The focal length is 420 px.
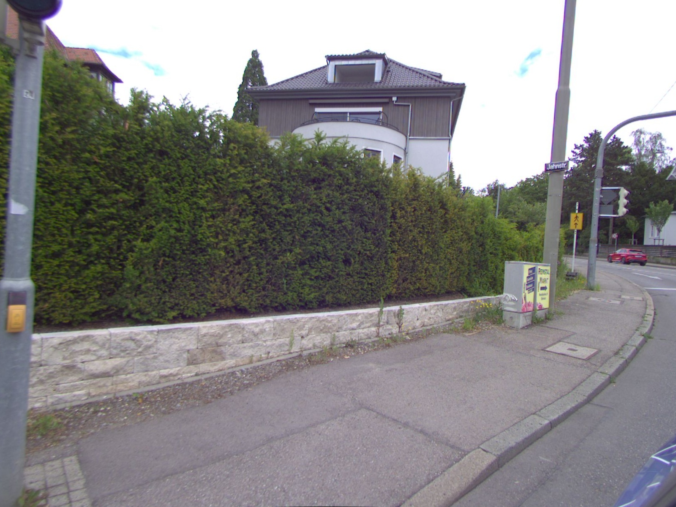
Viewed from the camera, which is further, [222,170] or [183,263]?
[222,170]

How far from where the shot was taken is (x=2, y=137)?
3416mm

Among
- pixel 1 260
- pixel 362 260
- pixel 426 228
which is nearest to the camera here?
pixel 1 260

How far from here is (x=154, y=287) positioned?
4.19m

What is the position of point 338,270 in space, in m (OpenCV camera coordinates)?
(0.00, 0.23, 5.94)

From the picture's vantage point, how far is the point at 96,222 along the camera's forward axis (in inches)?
157

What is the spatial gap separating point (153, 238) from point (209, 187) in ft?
2.76

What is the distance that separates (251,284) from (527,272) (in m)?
4.90

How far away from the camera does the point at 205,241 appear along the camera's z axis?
14.9ft

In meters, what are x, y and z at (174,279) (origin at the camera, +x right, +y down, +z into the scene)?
(-1.73, 0.26, 4.40)

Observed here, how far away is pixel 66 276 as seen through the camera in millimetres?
3697

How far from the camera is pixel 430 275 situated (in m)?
7.51

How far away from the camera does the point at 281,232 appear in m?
5.30

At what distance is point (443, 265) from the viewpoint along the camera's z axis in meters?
7.86

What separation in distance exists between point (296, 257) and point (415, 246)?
2592 millimetres

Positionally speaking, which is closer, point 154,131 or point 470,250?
point 154,131

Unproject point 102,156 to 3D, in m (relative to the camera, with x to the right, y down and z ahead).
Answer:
(-2.25, -0.89, 3.94)

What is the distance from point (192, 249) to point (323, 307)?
2080 mm

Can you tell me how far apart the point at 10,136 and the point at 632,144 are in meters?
81.7

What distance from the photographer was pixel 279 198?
5286mm

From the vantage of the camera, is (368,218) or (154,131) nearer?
(154,131)

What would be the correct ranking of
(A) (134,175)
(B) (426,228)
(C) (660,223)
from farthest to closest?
1. (C) (660,223)
2. (B) (426,228)
3. (A) (134,175)

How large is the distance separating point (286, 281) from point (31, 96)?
355 centimetres
